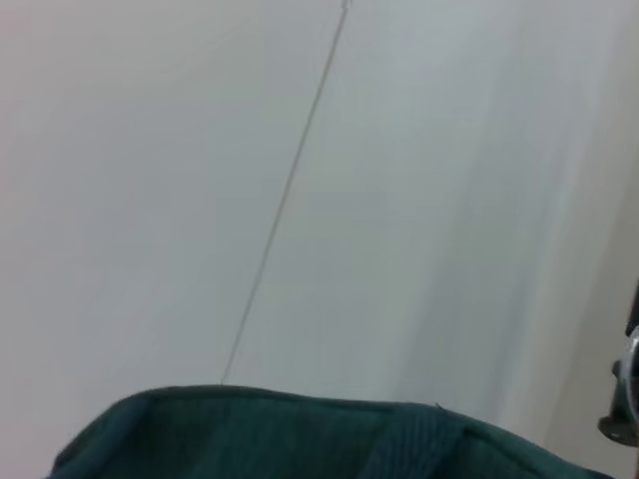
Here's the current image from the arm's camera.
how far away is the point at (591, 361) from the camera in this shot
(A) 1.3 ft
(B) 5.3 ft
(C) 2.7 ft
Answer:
B
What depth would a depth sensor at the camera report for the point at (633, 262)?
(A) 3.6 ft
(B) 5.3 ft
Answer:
B
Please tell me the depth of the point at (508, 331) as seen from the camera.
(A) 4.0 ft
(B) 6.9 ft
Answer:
A
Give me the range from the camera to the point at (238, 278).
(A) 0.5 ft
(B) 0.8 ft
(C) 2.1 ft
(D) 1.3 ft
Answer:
C
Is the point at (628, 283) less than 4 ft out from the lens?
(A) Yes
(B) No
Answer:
B
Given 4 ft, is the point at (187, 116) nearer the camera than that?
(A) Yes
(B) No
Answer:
A
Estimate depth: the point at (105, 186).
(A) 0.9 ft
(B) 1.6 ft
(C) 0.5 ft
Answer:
B
